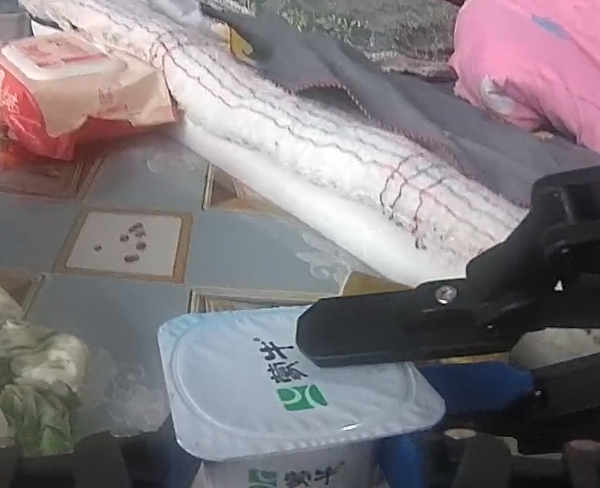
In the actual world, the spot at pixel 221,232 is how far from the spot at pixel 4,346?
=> They're about 15.6 centimeters apart.
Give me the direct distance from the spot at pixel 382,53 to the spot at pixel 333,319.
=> Around 56.4 centimeters.
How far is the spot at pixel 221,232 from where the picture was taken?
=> The camera is 31.4 centimeters from the spot at pixel 221,232.
